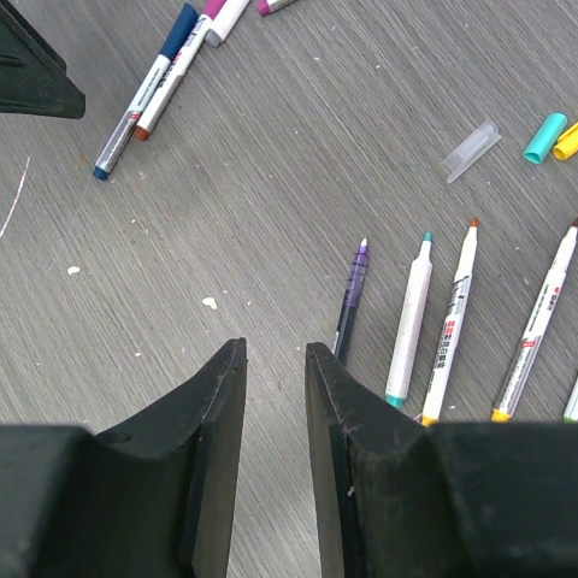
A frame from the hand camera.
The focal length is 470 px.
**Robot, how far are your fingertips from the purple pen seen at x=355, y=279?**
16.4 centimetres

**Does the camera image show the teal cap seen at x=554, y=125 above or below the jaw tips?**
above

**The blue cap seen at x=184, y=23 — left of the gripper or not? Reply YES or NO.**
YES

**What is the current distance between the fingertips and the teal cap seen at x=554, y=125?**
25.3 centimetres

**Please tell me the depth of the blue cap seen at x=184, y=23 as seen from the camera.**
33.5 centimetres

